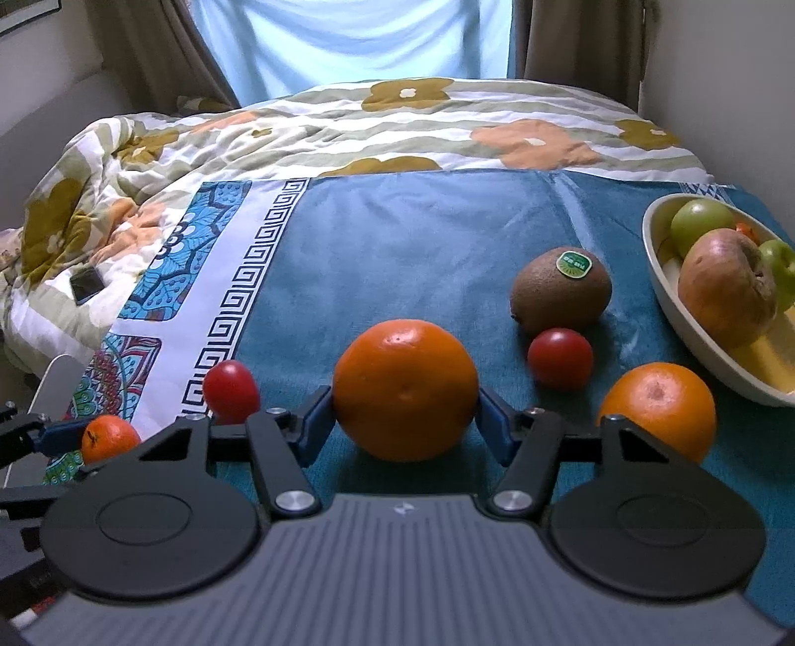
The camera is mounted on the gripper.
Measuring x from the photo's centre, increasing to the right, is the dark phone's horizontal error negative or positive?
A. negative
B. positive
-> A.
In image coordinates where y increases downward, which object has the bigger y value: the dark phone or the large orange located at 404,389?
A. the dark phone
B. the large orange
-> B.
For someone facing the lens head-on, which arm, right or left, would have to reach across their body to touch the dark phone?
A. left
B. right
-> A.
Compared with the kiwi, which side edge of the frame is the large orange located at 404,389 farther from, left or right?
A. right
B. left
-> A.
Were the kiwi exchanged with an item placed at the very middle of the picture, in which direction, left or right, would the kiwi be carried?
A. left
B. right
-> A.
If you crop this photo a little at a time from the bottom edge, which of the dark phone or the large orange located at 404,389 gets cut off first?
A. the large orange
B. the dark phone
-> A.
